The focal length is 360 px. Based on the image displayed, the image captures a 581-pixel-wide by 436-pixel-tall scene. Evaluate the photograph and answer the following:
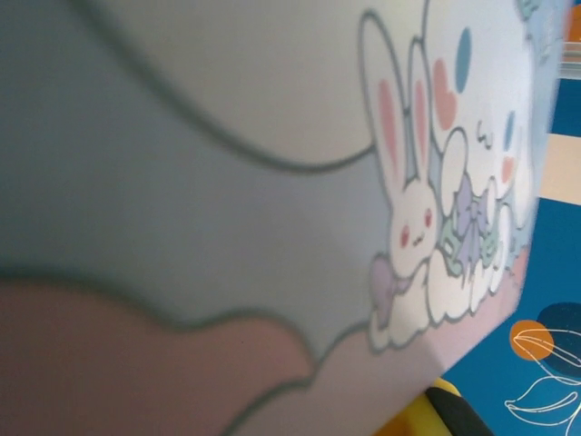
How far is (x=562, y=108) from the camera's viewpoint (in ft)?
1.974

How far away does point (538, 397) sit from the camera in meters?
0.547

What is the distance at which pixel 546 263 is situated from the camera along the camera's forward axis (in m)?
0.574

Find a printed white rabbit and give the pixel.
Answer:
[413, 209]

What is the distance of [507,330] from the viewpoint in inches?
22.71

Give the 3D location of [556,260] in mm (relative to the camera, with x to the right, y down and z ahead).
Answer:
(429, 69, 569)

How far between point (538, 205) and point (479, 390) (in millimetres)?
320

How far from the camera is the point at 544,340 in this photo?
557 mm

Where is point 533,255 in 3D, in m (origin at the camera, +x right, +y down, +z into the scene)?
(0.399, 0.063, 0.581)

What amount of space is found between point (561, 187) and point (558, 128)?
103 millimetres

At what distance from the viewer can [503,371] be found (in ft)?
1.869

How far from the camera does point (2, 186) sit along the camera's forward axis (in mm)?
23

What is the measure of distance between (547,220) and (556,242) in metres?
0.039

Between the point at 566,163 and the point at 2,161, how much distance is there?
2.439ft

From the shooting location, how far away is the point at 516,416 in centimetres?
55.3
